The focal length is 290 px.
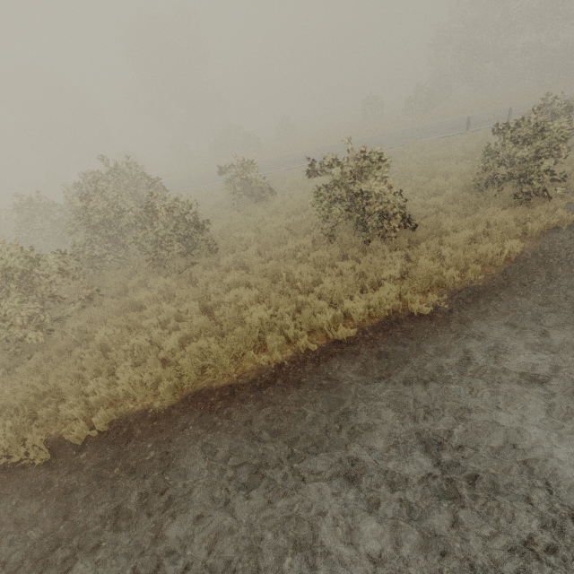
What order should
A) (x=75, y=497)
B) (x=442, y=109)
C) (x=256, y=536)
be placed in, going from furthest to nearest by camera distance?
(x=442, y=109), (x=75, y=497), (x=256, y=536)

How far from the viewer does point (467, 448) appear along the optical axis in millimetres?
3883

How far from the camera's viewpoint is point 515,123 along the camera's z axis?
8.40 m

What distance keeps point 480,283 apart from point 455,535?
501 centimetres

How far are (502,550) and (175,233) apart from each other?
31.2 ft

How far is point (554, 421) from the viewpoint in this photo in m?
3.96

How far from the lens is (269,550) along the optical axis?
342cm

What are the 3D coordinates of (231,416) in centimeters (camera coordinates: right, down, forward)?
(-95, 224, 496)

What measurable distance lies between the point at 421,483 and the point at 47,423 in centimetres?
659

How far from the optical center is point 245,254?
379 inches

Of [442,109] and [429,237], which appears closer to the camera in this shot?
[429,237]

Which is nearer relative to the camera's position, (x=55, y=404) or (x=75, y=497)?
(x=75, y=497)

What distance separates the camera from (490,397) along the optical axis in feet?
14.4

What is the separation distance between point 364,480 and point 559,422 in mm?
2790

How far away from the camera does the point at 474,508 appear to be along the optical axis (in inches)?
133

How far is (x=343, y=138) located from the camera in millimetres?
27703

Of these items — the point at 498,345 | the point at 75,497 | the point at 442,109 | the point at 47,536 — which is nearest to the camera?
the point at 47,536

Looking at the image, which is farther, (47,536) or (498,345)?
(498,345)

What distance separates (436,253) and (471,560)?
6.39m
